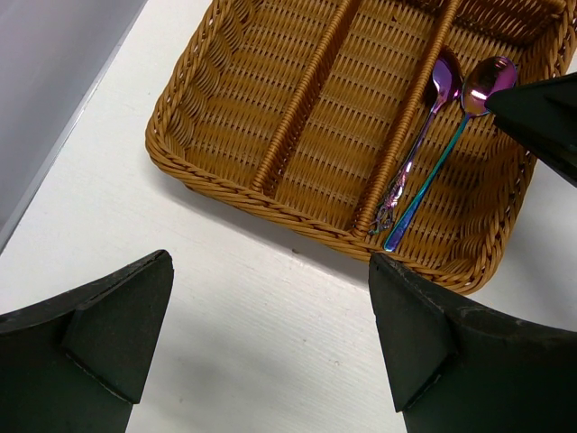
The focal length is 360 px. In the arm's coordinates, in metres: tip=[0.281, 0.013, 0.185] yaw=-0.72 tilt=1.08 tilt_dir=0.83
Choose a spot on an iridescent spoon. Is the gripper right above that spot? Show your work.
Iridescent spoon: pixel (493, 76)
Going straight down, the gripper lands at: (271, 275)
Error right in the image ≈ 0.196 m
Error up in the image ≈ 0.175 m
Image right, in the arm's axes = (cos(yaw), sin(yaw)) = (cos(-0.72), sin(-0.72)) = (0.752, -0.659)
Image up, in the arm's axes = (-sin(yaw), cos(yaw)) = (0.659, 0.752)
Move = error right × image right + error up × image up = 0.196 × (0.752, -0.659) + 0.175 × (0.659, 0.752) = (0.263, 0.002) m
Goal = tip + move = (0.281, 0.013) + (0.263, 0.002) = (0.544, 0.015) m
Distance to move = √(0.263² + 0.002²) = 0.263 m
Lined up (within 0.02 m)? 0.263 ≥ 0.02, so no
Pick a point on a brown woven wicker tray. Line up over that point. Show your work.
Brown woven wicker tray: pixel (289, 110)
Going straight down, the gripper lands at: (271, 275)
Error right in the image ≈ 0.014 m
Error up in the image ≈ 0.128 m
Image right, in the arm's axes = (cos(yaw), sin(yaw)) = (cos(-0.72), sin(-0.72)) = (0.752, -0.659)
Image up, in the arm's axes = (-sin(yaw), cos(yaw)) = (0.659, 0.752)
Move = error right × image right + error up × image up = 0.014 × (0.752, -0.659) + 0.128 × (0.659, 0.752) = (0.095, 0.087) m
Goal = tip + move = (0.281, 0.013) + (0.095, 0.087) = (0.376, 0.100) m
Distance to move = √(0.095² + 0.087²) = 0.129 m
Lined up to begin with (within 0.02 m)? 0.129 ≥ 0.02, so no
